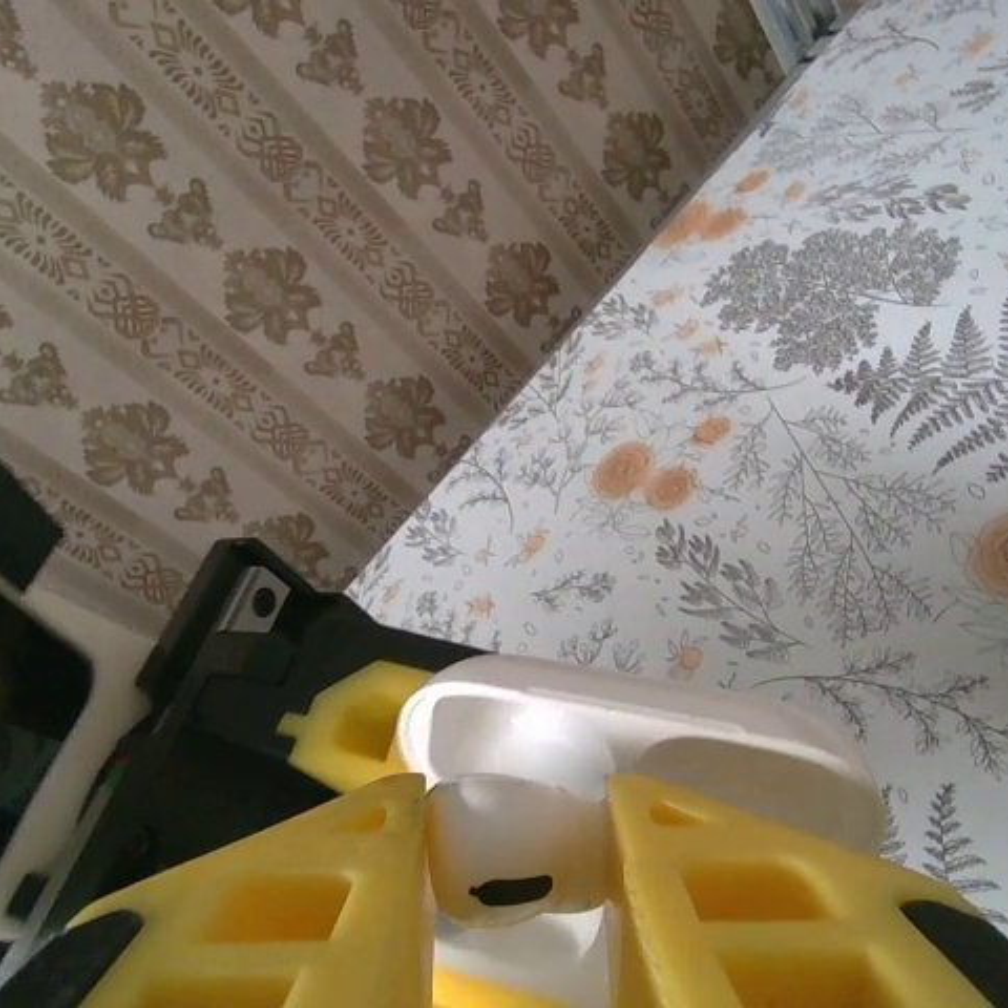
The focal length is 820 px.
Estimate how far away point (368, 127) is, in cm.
56.1
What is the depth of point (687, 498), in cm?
42.6
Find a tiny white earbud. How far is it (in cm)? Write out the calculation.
Location: (507, 838)
Endpoints: (517, 780), (517, 920)
Apparent size = 920 - 780 = 140 px
Actual size ≈ 1.3 cm
Depth = focal length · actual size / apparent size = 820 · 1.3 / 140 = 7.6 cm
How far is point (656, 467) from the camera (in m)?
0.46
